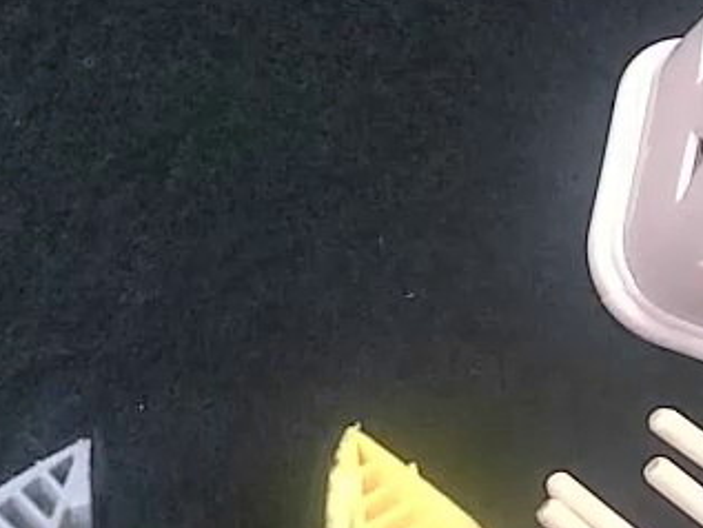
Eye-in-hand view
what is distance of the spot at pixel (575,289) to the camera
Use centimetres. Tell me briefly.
Seen from the camera, the spot at pixel (575,289) lies at a depth of 21.4 cm.
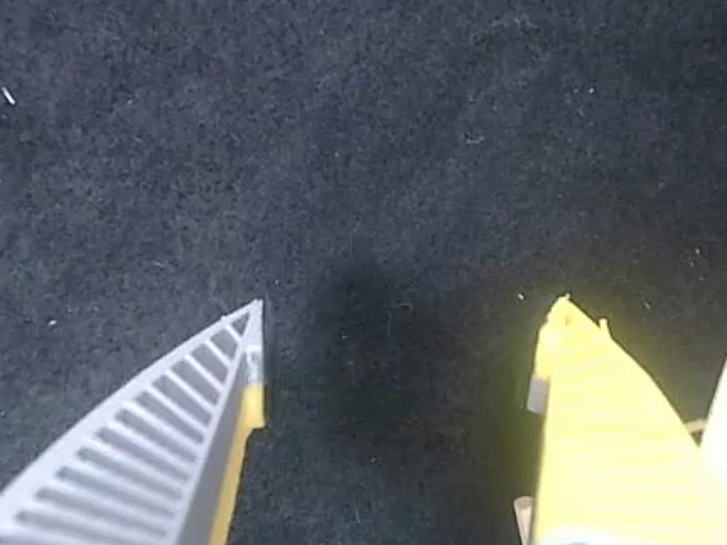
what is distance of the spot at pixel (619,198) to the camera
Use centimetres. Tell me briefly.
Seen from the camera, the spot at pixel (619,198) lies at a depth of 14.6 cm.
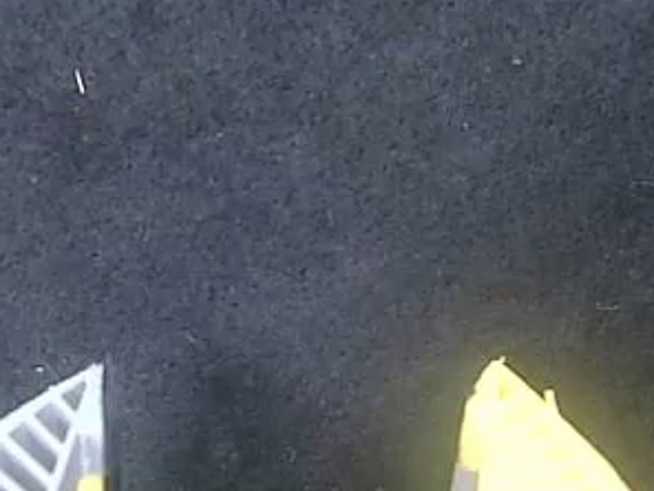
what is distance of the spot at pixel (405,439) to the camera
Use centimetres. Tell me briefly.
Seen from the camera, the spot at pixel (405,439) lies at a depth of 15.4 cm.
